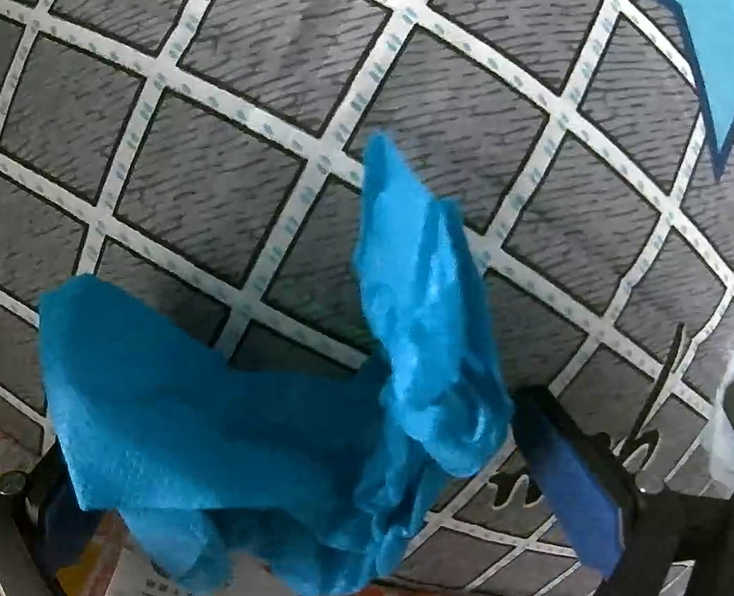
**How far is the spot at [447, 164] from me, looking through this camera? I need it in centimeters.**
8.6

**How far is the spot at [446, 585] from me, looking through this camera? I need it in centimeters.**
13.9

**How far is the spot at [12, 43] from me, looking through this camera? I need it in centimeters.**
6.6

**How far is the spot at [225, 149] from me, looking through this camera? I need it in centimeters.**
8.1

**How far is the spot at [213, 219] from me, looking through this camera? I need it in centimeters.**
8.7

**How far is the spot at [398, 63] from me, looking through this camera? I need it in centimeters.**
7.7

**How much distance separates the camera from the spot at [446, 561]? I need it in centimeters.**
13.3

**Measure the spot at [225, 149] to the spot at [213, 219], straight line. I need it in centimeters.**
1.5

